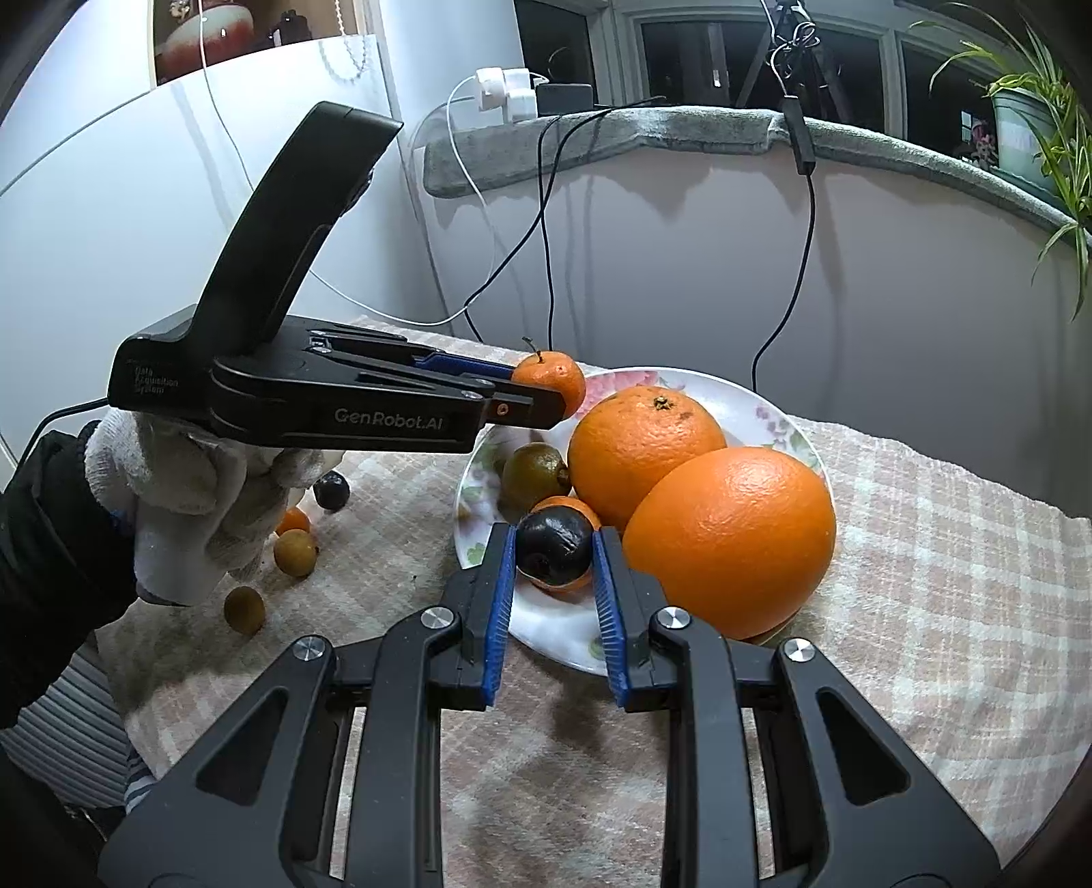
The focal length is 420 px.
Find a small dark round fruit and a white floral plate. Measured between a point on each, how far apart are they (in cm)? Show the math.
Small dark round fruit: pixel (555, 535), depth ≈ 11.4 cm
White floral plate: pixel (555, 627), depth ≈ 14.6 cm
Offset across the image ≈ 4.5 cm
Depth offset = 14.6 - 11.4 = 3.2 cm
Distance = √(offset across the image² + depth offset²) = √(4.5² + 3.2²) = 5.5 cm
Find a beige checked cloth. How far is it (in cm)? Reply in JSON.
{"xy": [532, 794], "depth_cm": 11.3}
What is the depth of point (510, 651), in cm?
16.6
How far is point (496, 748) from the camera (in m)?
0.13
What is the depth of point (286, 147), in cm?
7.8
